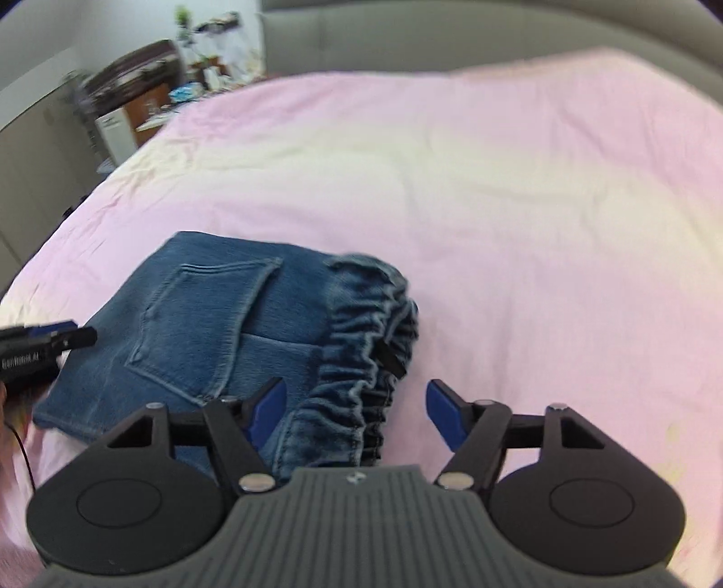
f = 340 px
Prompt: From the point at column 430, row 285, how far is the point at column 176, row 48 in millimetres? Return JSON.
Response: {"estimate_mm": 1793}

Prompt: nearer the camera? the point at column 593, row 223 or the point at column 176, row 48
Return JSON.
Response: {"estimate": "point at column 593, row 223"}

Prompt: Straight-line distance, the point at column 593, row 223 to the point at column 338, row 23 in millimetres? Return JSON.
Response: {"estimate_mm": 934}

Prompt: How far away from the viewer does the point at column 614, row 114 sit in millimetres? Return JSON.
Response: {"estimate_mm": 434}

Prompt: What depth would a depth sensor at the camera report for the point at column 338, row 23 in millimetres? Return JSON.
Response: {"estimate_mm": 757}

